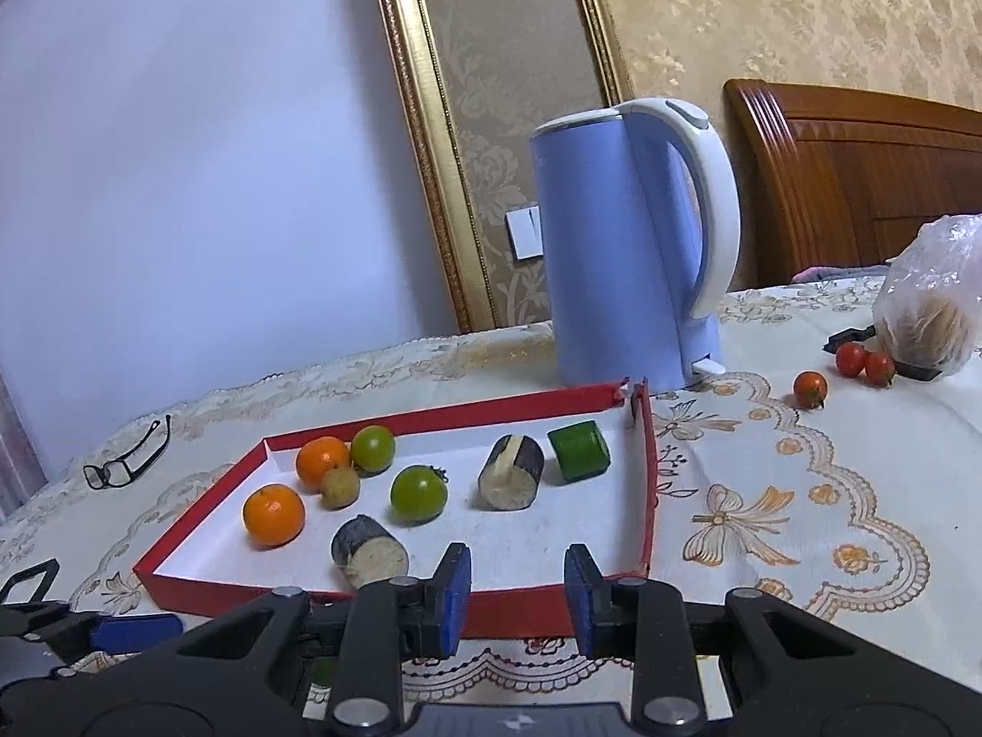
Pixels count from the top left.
### how wide would u say the green tomato at (419, 493) is
[centimetres] Just the number.
3.5

### Roughly how far is the green tomato at (419, 493) from the plastic bag at (933, 302) in the actual scene, in centimetres? Just the number.
38.5

